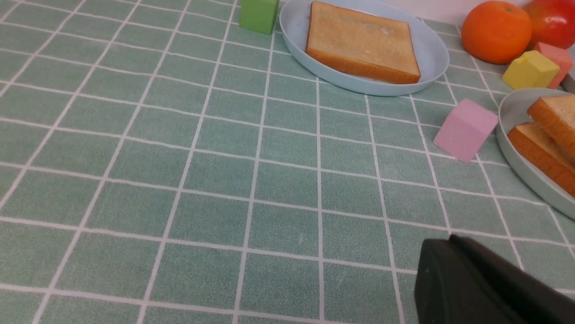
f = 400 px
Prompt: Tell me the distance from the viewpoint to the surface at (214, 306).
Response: That's 21.8 cm.

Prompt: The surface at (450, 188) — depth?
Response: I'd estimate 32.3 cm.

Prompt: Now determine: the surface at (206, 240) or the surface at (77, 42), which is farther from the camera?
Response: The surface at (77, 42) lies farther out.

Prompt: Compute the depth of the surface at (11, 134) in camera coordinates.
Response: 27.1 cm or so.

